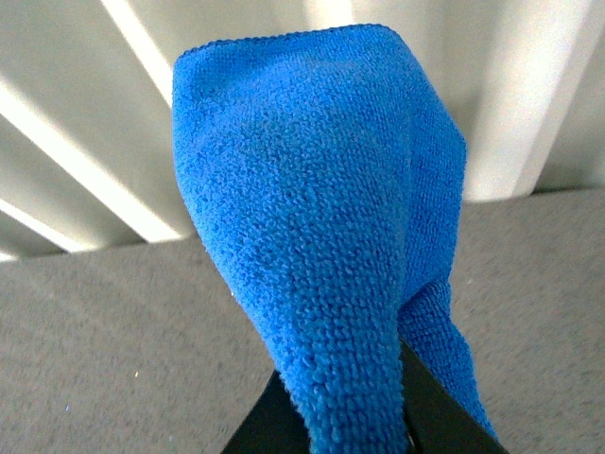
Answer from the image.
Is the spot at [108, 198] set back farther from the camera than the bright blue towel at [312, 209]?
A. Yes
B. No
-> A
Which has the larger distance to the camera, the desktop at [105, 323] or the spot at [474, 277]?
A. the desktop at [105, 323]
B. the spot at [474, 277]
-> A
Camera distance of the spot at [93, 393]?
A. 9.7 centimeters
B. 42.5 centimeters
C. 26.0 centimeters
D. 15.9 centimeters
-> B
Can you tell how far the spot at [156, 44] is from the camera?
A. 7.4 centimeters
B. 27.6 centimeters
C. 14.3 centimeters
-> B
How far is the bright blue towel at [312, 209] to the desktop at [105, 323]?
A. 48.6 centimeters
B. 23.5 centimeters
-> A
